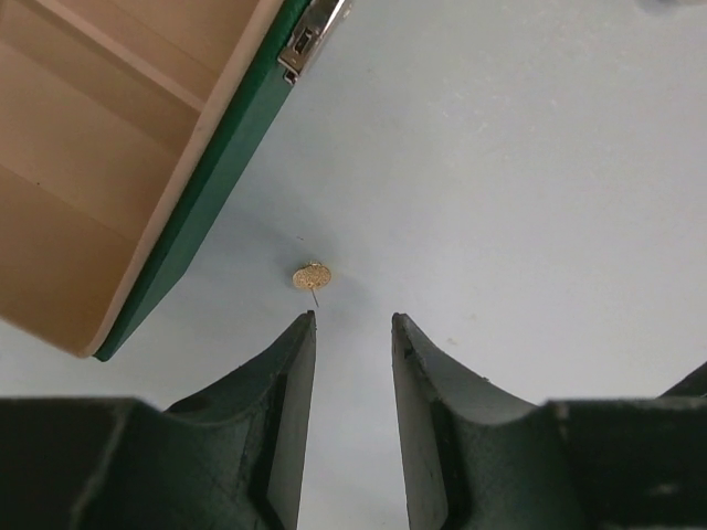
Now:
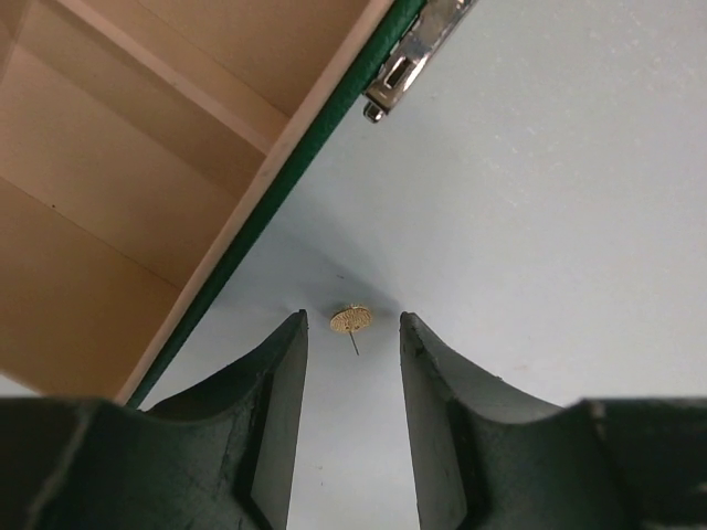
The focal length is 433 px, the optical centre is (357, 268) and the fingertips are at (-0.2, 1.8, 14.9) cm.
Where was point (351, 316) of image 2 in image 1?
[311, 273]
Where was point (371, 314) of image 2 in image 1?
[330, 271]
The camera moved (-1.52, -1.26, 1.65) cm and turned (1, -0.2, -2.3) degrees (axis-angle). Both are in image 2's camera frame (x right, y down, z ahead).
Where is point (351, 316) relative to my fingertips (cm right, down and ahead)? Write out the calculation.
Match in image 1: (311, 273)
Lens distortion: small
With the camera's turn undone = (311, 273) rotated by (-1, 0.2, 2.3) degrees = (312, 279)
Parallax in x = 312 - 351 = -39 px
Pixels from centre = 312 - 357 = -45 px
Depth = (focal length * move right - pixels from centre * move ahead) / parallax = (433 * (-1.52) - (-45) * 1.65) / (-39) = (-658.16 - (-74.25)) / (-39) = -583.91 / (-39) = 15.0 cm
Right of the camera = (x - centre x) * depth / focal length = (351 - 357) * 15.0 / 433 = -0.2 cm
Down from the camera = (y - centre y) * depth / focal length = (316 - 268) * 15.0 / 433 = 1.7 cm
From the fingertips = (right, down, depth) - fingertips = (-0.2, 1.7, 15.0) - (-0.2, 1.8, 14.9) = (0.0, -0.1, 0.1) cm
Would closing now pinch that exact spot? yes
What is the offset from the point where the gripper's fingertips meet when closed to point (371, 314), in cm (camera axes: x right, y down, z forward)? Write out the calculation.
Match in image 1: (330, 271)
Lens distortion: small
With the camera's turn undone = (330, 271) rotated by (-1, 0.2, 2.3) degrees = (331, 278)
Parallax in x = 331 - 371 = -40 px
Pixels from centre = 331 - 357 = -26 px
Depth = (focal length * move right - pixels from centre * move ahead) / parallax = (433 * (-1.52) - (-26) * 1.65) / (-40) = (-658.16 - (-42.9)) / (-40) = -615.26 / (-40) = 15.4 cm
Right of the camera = (x - centre x) * depth / focal length = (371 - 357) * 15.4 / 433 = 0.5 cm
Down from the camera = (y - centre y) * depth / focal length = (314 - 268) * 15.4 / 433 = 1.6 cm
From the fingertips = (right, down, depth) - fingertips = (0.5, 1.6, 15.4) - (-0.2, 1.8, 14.9) = (0.7, -0.2, 0.5) cm
Would closing now pinch that exact spot? yes
